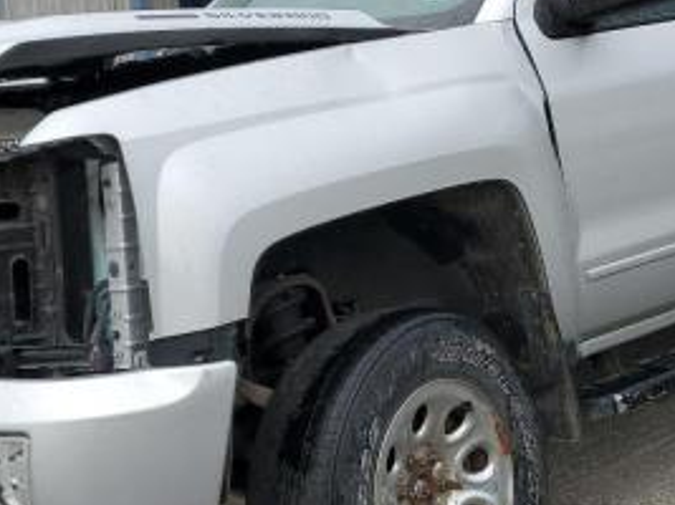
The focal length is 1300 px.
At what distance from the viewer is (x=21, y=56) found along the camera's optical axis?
2786 millimetres

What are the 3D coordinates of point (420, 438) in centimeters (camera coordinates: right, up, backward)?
(20, -44, -311)

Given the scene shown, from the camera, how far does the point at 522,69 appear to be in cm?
344

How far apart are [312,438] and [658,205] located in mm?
1411

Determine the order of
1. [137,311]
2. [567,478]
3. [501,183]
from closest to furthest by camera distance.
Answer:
1. [137,311]
2. [501,183]
3. [567,478]

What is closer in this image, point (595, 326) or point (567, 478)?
point (595, 326)

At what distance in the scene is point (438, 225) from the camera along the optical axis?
3524 mm

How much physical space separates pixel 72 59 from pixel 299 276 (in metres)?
0.79

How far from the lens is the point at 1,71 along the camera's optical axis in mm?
2898

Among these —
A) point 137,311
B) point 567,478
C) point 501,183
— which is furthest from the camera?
point 567,478

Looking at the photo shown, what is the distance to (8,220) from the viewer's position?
2872 millimetres

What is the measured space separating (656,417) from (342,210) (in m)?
2.38

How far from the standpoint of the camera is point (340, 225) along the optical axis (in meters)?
3.32

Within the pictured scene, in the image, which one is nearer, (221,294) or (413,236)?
(221,294)

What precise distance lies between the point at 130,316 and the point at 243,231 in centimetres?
29

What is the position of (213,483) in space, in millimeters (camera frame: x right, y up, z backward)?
(-256, -484, -2796)

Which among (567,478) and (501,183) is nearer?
(501,183)

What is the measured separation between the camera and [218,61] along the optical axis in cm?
322

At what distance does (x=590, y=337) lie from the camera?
364cm

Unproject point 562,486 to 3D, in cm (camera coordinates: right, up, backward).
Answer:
(75, -78, -430)

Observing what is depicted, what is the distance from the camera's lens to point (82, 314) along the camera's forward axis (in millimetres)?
2891

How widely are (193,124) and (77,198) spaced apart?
0.29 m

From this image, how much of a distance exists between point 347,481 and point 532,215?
0.93 m
